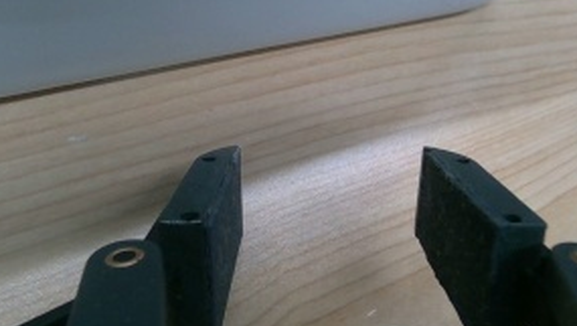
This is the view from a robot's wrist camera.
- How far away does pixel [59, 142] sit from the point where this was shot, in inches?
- ~4.4in.
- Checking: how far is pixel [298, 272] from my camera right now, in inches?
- ~4.4in.
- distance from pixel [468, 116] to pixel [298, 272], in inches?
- ~3.3in.
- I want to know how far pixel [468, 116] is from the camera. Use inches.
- ~5.9in.
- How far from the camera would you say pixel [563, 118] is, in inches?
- ~6.4in.
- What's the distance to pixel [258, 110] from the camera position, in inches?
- ~5.1in.
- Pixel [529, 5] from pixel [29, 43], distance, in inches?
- ~7.6in.
